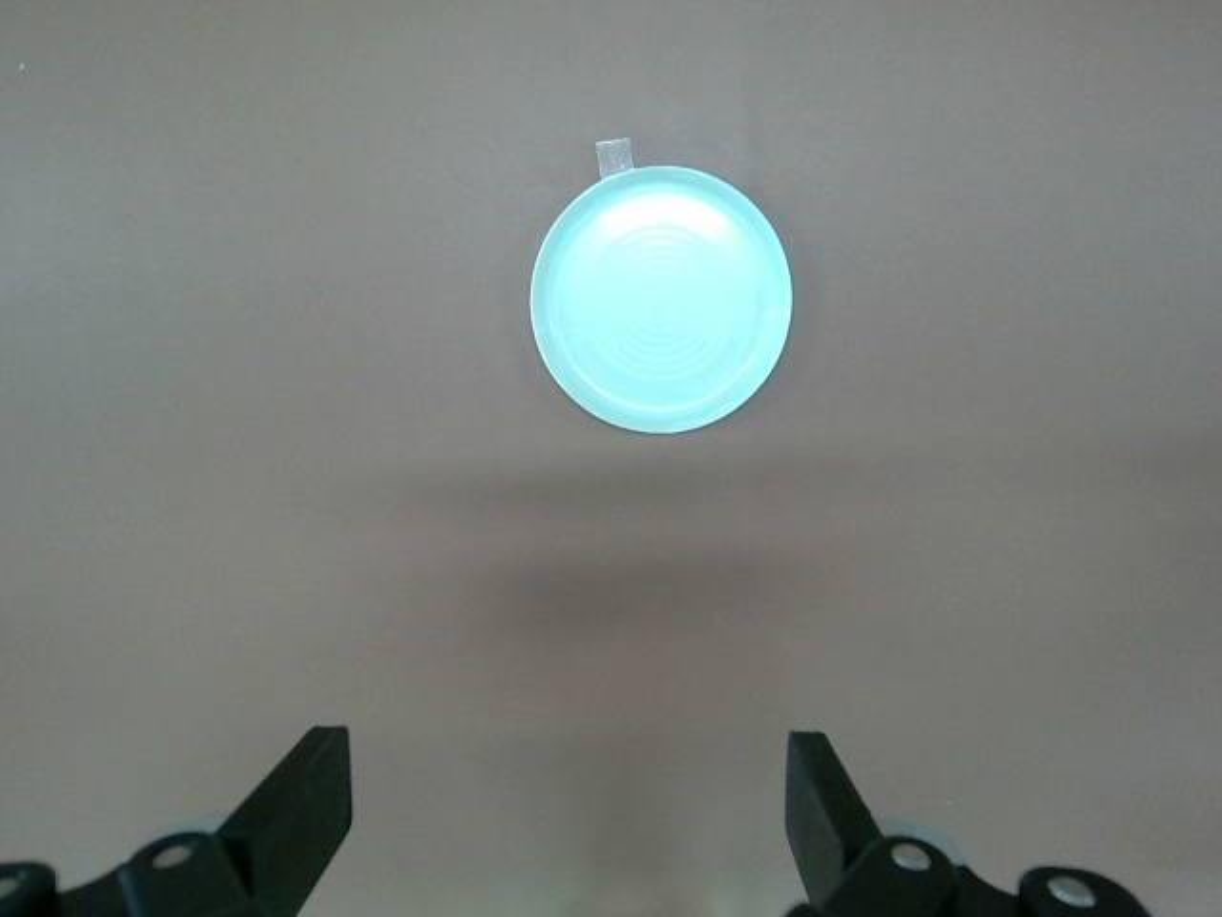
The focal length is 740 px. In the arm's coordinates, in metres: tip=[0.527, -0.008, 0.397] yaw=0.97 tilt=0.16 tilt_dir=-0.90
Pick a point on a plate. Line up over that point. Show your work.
Plate: pixel (659, 285)
Where the gripper would land: (627, 423)
Error right in the image ≈ 0.026 m
Error up in the image ≈ 0.099 m
Image right, in the arm's axes = (cos(yaw), sin(yaw)) = (cos(0.97), sin(0.97)) = (0.565, 0.825)
Image up, in the arm's axes = (-sin(yaw), cos(yaw)) = (-0.825, 0.565)
Move = error right × image right + error up × image up = 0.026 × (0.565, 0.825) + 0.099 × (-0.825, 0.565) = (-0.067, 0.077) m
New position = tip + move = (0.527, -0.008) + (-0.067, 0.077) = (0.460, 0.069) m
Distance to move = √((-0.067)² + 0.077²) = 0.102 m
Lined up already (within 0.02 m)? 0.102 ≥ 0.02, so no
